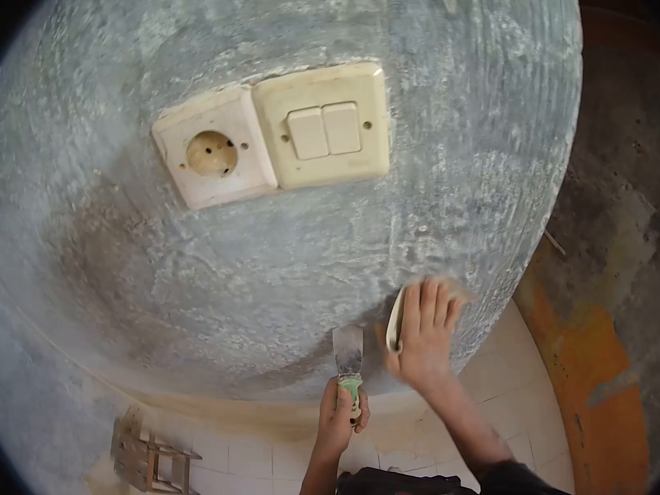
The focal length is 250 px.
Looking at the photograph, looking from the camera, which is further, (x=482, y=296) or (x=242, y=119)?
(x=482, y=296)

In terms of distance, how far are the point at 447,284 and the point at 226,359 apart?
387 mm

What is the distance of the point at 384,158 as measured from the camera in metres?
0.163

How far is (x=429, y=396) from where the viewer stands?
0.286m

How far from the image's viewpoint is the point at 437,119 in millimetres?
147

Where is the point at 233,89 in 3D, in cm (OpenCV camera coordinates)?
(-6.0, -9.7, 12.6)

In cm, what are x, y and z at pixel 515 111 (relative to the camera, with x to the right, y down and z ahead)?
(13.7, -10.4, 13.1)

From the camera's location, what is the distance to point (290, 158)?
0.521ft

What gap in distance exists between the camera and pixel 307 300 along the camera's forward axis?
0.932ft

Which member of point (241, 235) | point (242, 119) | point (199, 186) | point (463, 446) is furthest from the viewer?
point (463, 446)

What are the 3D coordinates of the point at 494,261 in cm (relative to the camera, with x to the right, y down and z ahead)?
(18.3, 1.4, 24.2)

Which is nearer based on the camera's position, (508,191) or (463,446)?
(508,191)

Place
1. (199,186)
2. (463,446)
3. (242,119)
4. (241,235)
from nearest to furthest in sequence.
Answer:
(242,119) → (199,186) → (241,235) → (463,446)

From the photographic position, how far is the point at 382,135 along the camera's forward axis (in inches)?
5.93

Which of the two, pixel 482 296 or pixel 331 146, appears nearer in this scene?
pixel 331 146

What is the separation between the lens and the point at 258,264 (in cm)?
24.2

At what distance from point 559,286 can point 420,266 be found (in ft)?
5.157

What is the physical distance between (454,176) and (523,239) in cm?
12.9

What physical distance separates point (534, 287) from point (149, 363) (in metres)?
2.056

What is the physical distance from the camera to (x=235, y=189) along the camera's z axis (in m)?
0.174

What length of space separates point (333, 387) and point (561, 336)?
5.401 feet

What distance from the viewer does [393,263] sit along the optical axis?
24.4cm

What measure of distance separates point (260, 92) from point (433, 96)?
0.110 metres
